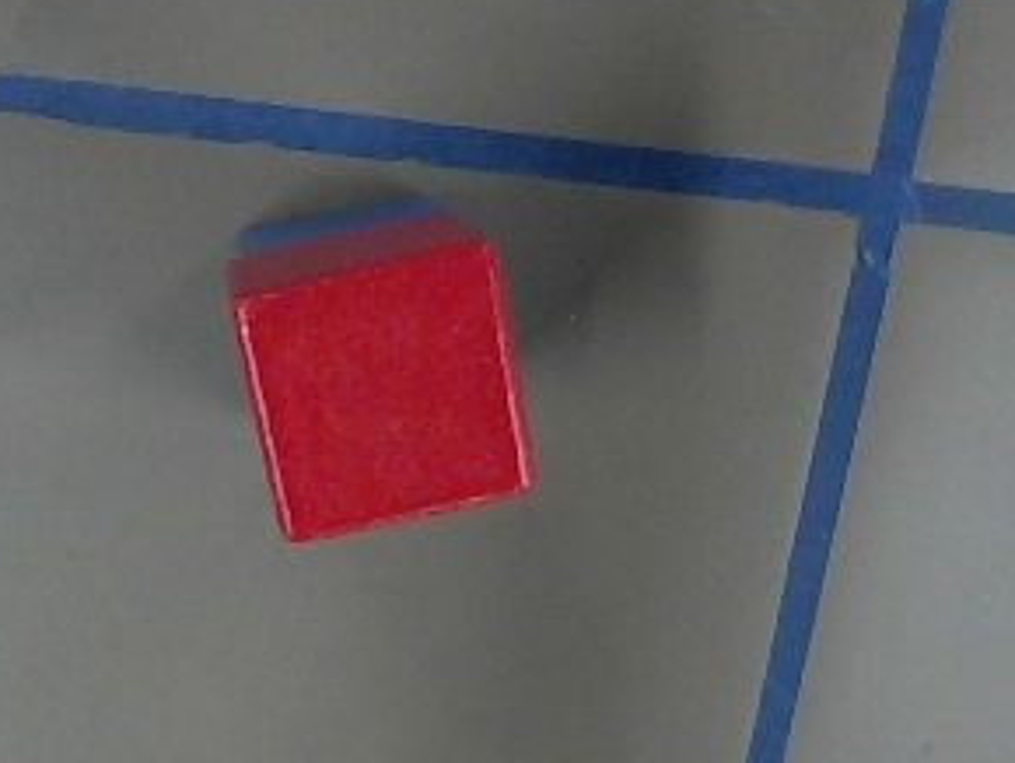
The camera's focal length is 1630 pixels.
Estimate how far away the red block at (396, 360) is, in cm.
30.2
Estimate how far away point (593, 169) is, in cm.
38.6
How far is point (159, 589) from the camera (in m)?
0.410
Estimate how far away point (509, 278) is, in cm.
39.2
